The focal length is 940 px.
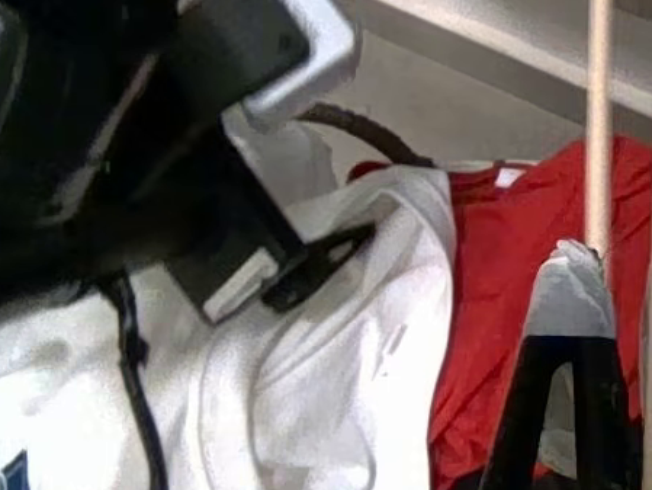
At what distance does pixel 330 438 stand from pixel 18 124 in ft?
0.61

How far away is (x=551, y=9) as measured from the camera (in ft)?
2.32

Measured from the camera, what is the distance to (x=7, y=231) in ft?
0.93

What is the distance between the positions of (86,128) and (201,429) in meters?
0.17

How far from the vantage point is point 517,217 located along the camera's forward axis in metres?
0.42

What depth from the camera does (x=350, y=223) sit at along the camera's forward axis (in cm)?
41.2

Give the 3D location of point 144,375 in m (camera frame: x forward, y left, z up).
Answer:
(0.404, 0.070, -0.053)

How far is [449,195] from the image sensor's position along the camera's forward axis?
425 mm

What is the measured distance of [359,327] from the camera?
1.301ft

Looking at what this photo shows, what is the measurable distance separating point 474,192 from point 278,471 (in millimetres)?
163

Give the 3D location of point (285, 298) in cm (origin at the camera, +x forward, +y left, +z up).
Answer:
(38.8, 1.4, -2.1)

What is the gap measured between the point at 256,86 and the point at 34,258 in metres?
0.08

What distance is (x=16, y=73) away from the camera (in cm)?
24.6

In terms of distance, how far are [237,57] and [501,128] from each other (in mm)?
611

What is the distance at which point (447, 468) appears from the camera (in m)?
0.40

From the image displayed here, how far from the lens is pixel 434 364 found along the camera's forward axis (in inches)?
15.52

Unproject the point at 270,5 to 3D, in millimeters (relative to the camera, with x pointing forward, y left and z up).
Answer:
(289, 14, 69)
